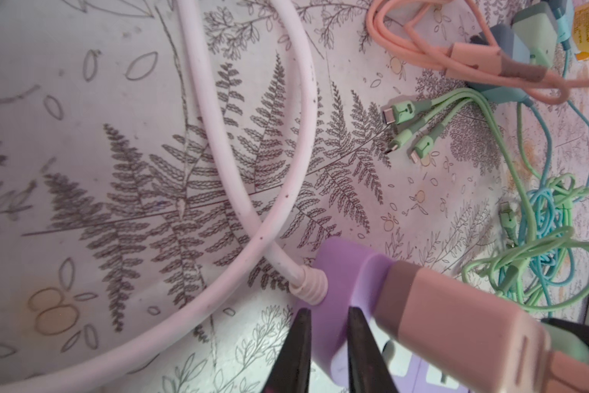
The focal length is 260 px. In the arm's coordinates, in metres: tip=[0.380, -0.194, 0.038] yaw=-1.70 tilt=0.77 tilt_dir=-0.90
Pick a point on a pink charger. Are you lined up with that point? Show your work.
Pink charger: at (450, 315)
Spot straight below the gripper: (318, 316)
Error right in the picture ≈ 0.029 m
Error up in the picture ≈ 0.006 m
Picture right, in the arm's axes = (cos(yaw), sin(yaw)) = (cos(-1.70), sin(-1.70)) = (-0.129, -0.992)
Picture up, in the arm's axes = (-sin(yaw), cos(yaw)) = (0.992, -0.129)
Move = error right × picture right + error up × picture up = 0.029 × (-0.129, -0.992) + 0.006 × (0.992, -0.129) = (0.002, -0.030) m
New position = tip + move = (0.380, -0.194) + (0.002, -0.030) = (0.382, -0.224) m
Distance to move = √(0.002² + (-0.030)²) = 0.030 m
Lined up (within 0.02 m)? 0.030 ≥ 0.02, so no
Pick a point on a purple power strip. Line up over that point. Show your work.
Purple power strip: at (337, 271)
Spot straight below the gripper: (318, 316)
Error right in the picture ≈ 0.009 m
Error up in the picture ≈ 0.013 m
Picture right, in the arm's axes = (cos(yaw), sin(yaw)) = (cos(-1.70), sin(-1.70)) = (-0.129, -0.992)
Picture up, in the arm's axes = (-sin(yaw), cos(yaw)) = (0.992, -0.129)
Move = error right × picture right + error up × picture up = 0.009 × (-0.129, -0.992) + 0.013 × (0.992, -0.129) = (0.012, -0.011) m
New position = tip + move = (0.380, -0.194) + (0.012, -0.011) = (0.392, -0.205) m
Distance to move = √(0.012² + (-0.011)²) = 0.016 m
Lined up to begin with (within 0.02 m)? 0.016 < 0.02, so yes
